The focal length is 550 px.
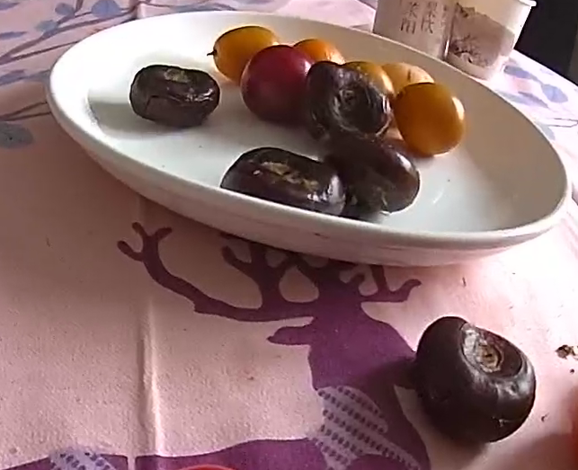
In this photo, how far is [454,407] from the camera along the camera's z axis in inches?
5.76

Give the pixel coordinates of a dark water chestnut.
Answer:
(475, 378)

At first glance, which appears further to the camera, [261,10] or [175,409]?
[261,10]

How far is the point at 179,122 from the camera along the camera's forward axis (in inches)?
9.98

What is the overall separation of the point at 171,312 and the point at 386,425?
0.076 metres

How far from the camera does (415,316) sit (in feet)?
0.641

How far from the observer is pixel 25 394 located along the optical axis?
13.6 centimetres

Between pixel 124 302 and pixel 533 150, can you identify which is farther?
pixel 533 150

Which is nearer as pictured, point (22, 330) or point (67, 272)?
point (22, 330)

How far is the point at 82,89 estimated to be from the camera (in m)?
0.248

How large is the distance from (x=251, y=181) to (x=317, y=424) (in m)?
0.081

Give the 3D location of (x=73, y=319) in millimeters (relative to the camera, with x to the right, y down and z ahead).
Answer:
(-67, 25, 161)

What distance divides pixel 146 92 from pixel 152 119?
1.4cm

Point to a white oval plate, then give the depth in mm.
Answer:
(486, 194), 269 mm

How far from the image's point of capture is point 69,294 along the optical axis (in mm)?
170

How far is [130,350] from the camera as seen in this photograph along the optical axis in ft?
0.514

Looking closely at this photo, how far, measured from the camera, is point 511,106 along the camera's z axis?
0.313 m

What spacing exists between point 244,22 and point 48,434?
30.5 cm

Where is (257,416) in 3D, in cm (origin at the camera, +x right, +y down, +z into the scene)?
(-0.8, 5.0, 14.8)
